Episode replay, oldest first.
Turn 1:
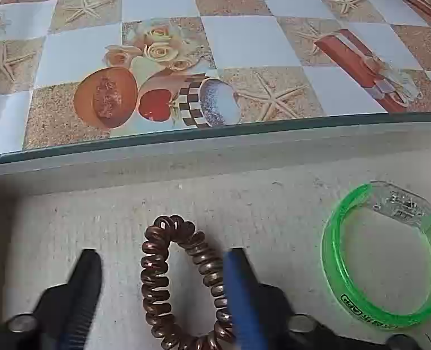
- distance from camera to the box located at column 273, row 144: 170 millimeters
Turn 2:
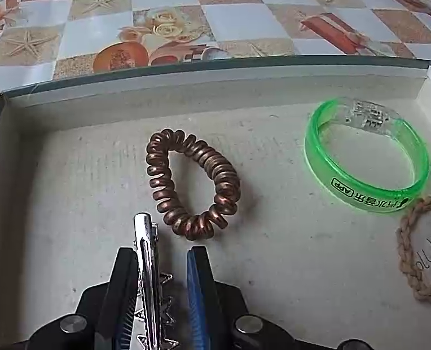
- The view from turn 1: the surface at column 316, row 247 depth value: 162 millimeters
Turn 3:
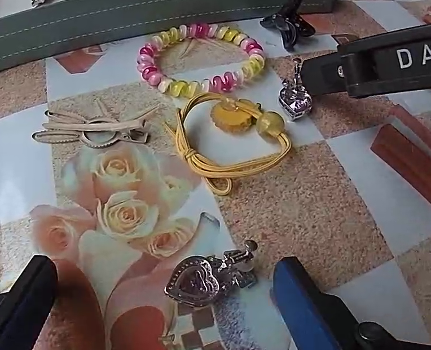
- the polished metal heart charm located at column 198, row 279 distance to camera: 118 millimeters
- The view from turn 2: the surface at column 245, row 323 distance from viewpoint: 81 millimeters
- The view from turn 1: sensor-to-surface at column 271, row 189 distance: 177 millimeters
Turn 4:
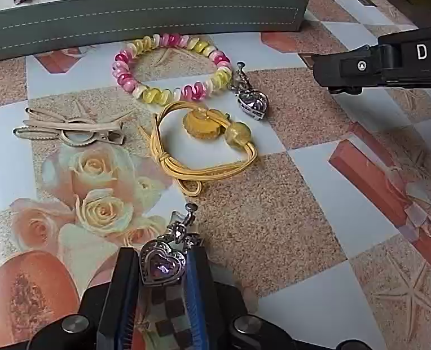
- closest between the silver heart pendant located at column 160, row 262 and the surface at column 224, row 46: the silver heart pendant located at column 160, row 262
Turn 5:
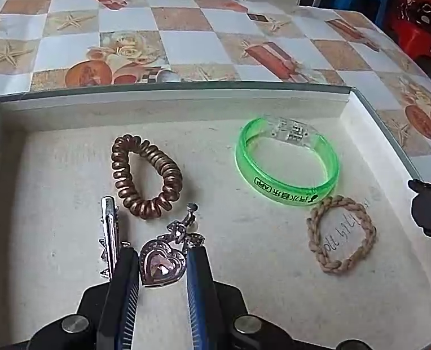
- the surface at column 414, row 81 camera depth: 398 millimeters
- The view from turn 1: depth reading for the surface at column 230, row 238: 161 millimeters
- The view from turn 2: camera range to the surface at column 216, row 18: 284 millimeters
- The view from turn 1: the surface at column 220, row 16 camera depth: 267 millimeters
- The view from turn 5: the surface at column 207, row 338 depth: 74 millimeters
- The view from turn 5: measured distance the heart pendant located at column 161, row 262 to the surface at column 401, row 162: 206 millimeters
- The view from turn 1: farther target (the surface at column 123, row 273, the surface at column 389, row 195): the surface at column 389, row 195
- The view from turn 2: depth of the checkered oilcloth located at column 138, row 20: 277 millimeters
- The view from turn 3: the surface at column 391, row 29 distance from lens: 246 millimeters
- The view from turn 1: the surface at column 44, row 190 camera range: 161 millimeters
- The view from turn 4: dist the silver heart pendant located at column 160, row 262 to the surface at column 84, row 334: 58 millimeters
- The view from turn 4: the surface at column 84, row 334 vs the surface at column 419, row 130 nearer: the surface at column 84, row 334
